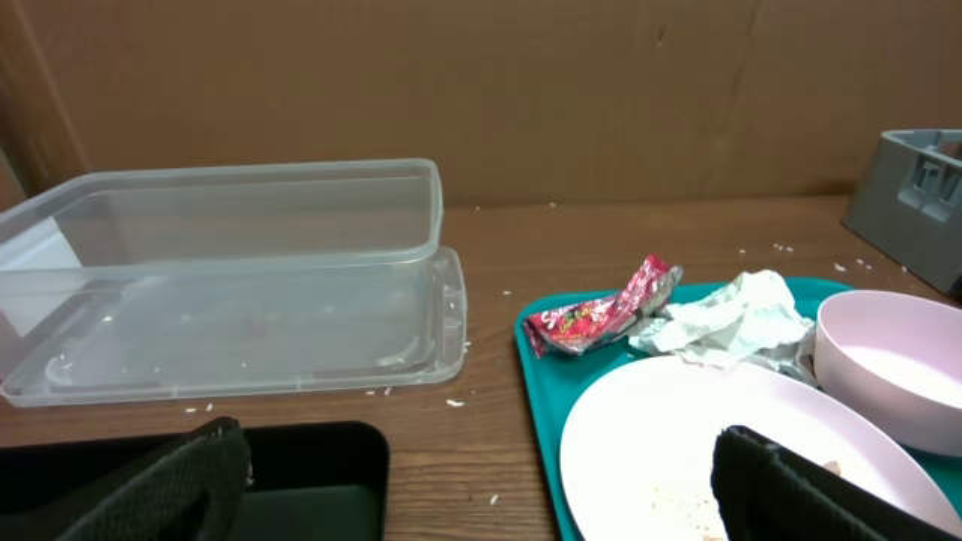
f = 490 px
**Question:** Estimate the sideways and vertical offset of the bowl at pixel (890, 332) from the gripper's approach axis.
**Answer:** 292 mm to the right, 118 mm down

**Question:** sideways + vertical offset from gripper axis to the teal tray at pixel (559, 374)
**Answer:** 55 mm to the right, 146 mm down

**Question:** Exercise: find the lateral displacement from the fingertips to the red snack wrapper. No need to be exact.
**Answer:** 70 mm to the right

